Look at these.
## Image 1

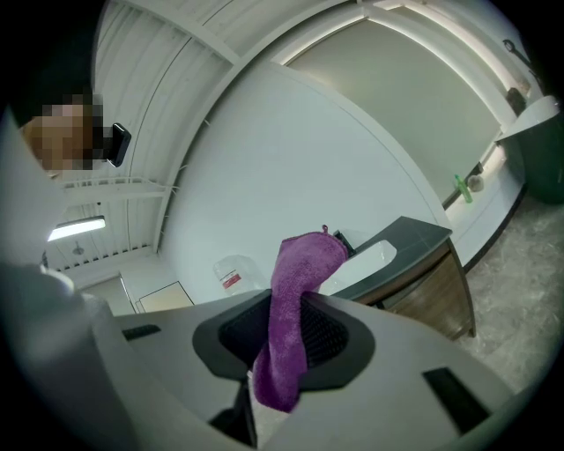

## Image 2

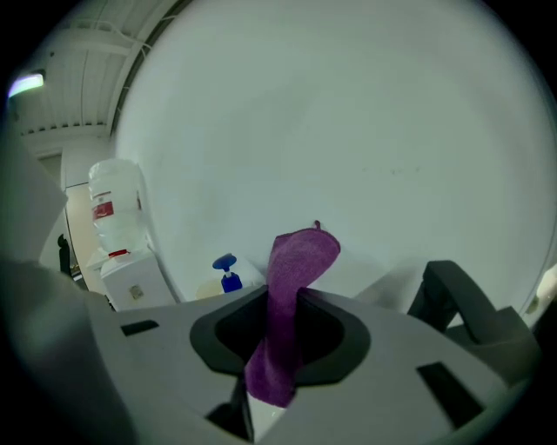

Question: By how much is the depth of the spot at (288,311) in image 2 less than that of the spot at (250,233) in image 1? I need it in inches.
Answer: 46.2 in.

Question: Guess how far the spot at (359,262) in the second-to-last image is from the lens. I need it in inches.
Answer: 29.7 in.

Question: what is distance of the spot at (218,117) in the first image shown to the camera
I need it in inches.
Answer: 50.7 in.

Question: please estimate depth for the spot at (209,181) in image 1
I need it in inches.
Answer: 56.6 in.

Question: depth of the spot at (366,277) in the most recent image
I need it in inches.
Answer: 6.7 in.

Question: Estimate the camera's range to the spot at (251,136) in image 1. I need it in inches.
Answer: 44.4 in.

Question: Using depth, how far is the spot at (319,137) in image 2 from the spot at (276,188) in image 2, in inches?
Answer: 3.6 in.

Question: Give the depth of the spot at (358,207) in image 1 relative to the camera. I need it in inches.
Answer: 33.5 in.

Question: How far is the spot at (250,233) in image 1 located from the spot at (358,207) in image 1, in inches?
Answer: 37.6 in.

